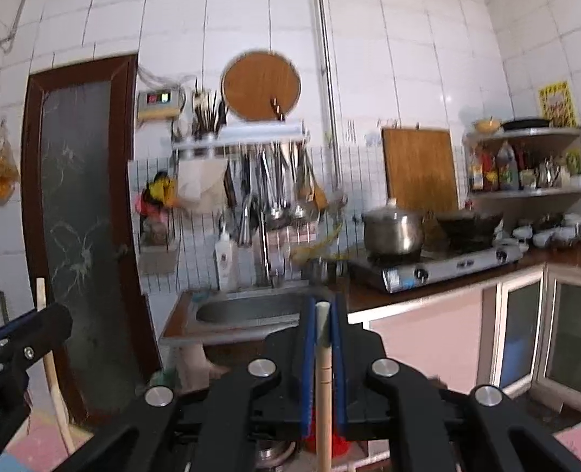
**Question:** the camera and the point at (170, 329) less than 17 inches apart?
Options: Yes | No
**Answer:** No

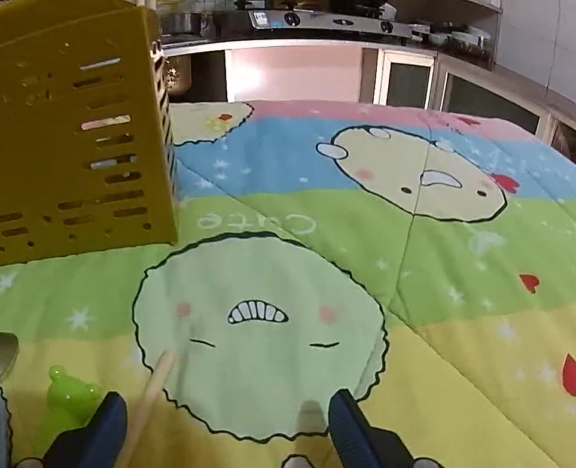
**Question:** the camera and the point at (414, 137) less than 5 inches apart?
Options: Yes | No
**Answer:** No

